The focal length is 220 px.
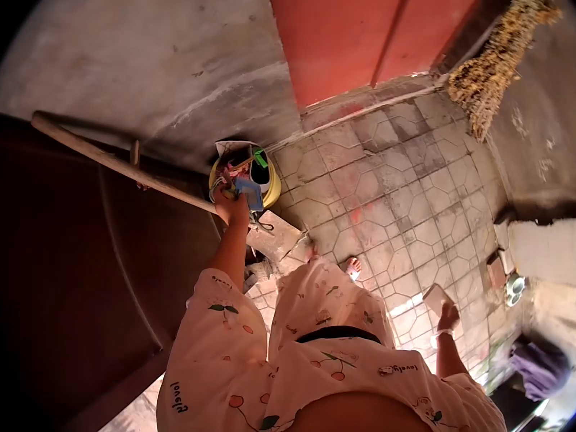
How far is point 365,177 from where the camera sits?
114.2 cm

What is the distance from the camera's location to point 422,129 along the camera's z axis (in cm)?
108.6

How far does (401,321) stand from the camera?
3.681ft

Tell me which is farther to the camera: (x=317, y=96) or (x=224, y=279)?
(x=317, y=96)

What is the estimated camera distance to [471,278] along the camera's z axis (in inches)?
41.74

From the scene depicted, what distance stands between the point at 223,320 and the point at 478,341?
185.8 centimetres

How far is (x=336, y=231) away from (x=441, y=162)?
0.790 meters

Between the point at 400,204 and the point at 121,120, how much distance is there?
1308 mm

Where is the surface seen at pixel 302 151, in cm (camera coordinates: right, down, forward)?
(7.8, -35.8, 119.1)

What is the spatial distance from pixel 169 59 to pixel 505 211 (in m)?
1.856

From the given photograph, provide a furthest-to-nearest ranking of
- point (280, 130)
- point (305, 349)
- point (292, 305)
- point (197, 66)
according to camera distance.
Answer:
1. point (280, 130)
2. point (292, 305)
3. point (197, 66)
4. point (305, 349)

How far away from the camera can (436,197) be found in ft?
3.608

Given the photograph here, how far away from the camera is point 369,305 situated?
2.060 ft

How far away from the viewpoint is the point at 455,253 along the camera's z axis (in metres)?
1.079

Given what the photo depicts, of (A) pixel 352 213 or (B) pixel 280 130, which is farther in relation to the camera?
(A) pixel 352 213

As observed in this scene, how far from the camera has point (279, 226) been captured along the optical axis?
1138 mm

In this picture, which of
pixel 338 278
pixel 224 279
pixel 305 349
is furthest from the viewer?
pixel 338 278

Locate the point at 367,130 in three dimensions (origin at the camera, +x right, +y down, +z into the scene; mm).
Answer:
(442, -484, 1125)

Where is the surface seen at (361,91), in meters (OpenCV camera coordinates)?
(0.408, -0.715, 1.068)

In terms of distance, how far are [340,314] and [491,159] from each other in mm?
1430

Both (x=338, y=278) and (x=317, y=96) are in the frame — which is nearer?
(x=338, y=278)

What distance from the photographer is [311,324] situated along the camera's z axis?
21.31 inches

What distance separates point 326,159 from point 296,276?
72.7cm
